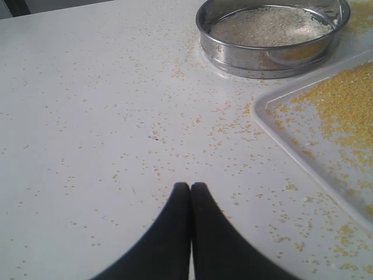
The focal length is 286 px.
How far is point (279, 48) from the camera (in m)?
0.335
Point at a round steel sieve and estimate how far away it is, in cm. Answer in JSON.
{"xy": [273, 36], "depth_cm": 42.7}
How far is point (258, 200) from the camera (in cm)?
25.5
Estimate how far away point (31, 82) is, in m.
0.448
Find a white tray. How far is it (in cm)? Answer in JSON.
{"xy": [274, 114], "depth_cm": 32.4}
